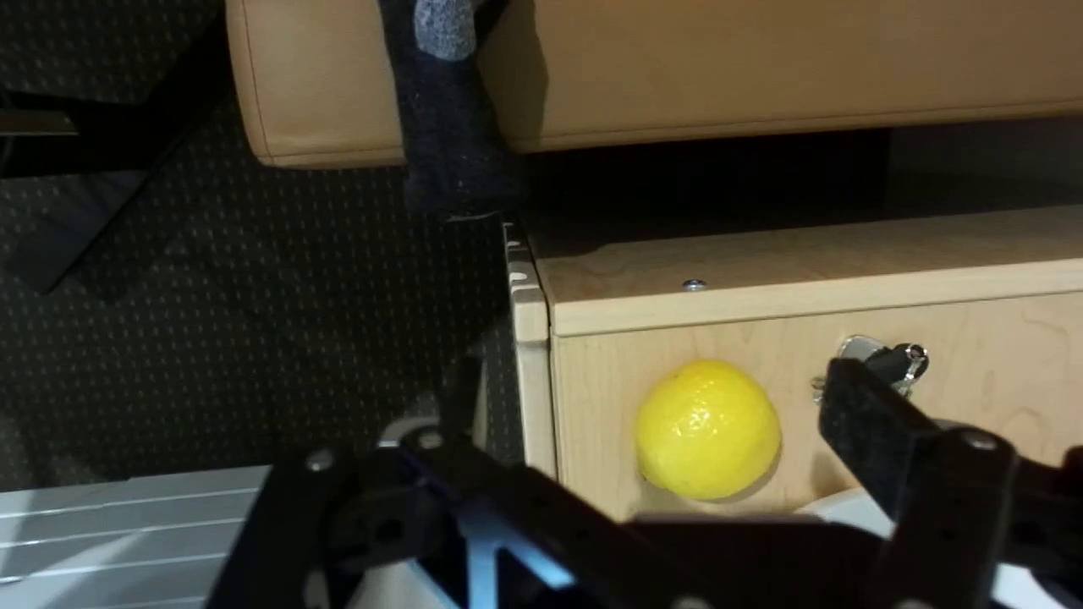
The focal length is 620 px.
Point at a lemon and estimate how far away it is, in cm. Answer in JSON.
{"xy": [708, 434], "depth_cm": 29.9}
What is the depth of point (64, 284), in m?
1.077
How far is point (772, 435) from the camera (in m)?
0.311
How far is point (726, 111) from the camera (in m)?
0.355
